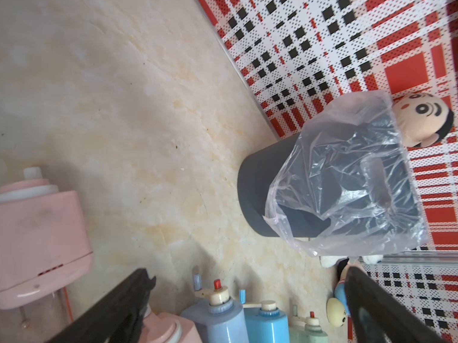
How far forward must the end effector still travel before its fingertips come level with the pink sharpener @ 32,241?
40 mm
For alignment with the pink sharpener @ 32,241, would you move the gripper left or right?
Left
